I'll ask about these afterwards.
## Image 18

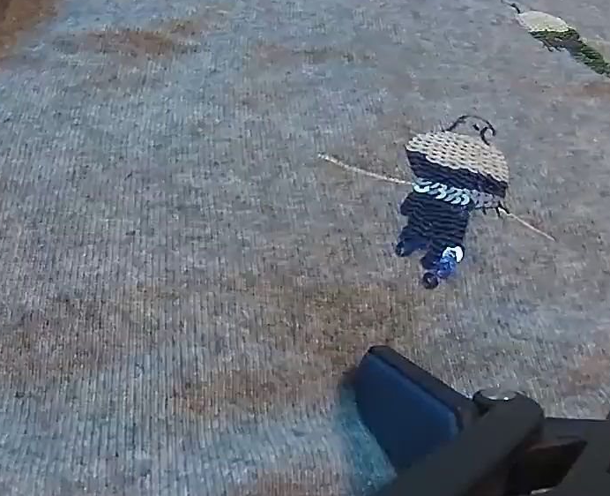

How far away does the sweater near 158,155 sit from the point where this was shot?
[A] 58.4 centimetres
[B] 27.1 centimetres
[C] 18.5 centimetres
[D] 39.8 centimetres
[C]
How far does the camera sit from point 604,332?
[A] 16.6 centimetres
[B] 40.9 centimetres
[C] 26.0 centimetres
[A]
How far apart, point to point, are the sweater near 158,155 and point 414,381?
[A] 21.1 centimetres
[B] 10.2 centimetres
[B]
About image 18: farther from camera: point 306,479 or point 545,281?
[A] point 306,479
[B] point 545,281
[B]
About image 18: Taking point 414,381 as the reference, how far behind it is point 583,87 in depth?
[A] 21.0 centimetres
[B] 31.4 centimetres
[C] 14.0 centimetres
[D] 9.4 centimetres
[C]
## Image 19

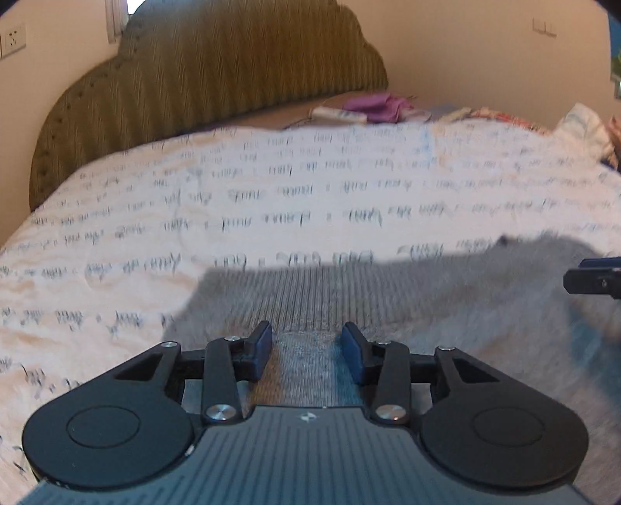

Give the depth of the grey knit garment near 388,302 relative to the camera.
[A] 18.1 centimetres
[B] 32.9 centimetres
[A]
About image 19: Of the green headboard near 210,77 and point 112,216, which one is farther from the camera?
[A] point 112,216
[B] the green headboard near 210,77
[B]
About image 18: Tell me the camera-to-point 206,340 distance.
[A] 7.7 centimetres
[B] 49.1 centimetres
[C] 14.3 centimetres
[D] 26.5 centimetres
[C]
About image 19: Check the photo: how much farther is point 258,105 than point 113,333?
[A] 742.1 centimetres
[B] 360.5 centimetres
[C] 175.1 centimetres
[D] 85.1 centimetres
[D]
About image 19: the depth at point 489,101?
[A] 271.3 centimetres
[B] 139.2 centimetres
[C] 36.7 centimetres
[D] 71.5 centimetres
[B]
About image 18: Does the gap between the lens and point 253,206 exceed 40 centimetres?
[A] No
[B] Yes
[A]
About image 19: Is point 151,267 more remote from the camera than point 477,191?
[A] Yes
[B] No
[B]
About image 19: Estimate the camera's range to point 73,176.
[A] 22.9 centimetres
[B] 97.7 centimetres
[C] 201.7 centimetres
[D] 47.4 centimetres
[D]
